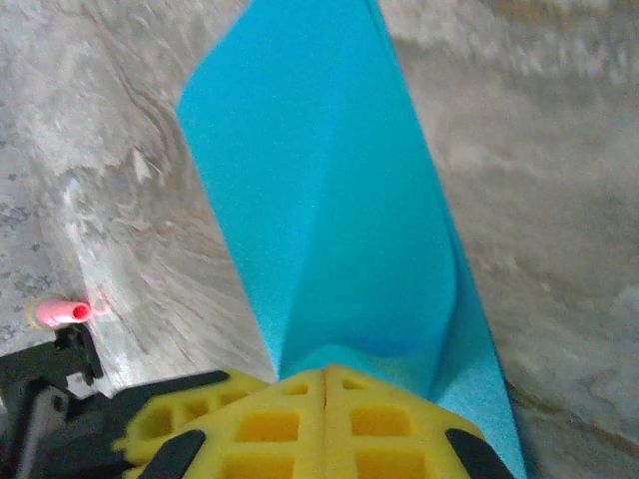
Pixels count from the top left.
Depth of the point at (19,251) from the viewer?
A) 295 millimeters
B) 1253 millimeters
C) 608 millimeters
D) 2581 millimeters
C)
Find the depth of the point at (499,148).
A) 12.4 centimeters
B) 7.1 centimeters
B)
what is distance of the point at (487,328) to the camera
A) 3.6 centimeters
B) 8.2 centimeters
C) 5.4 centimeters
B)
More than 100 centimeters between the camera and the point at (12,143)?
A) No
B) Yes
A)
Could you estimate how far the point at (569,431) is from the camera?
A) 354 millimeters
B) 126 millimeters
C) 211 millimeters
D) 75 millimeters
D)
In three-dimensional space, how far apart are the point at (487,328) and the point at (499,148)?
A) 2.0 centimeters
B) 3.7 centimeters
B)
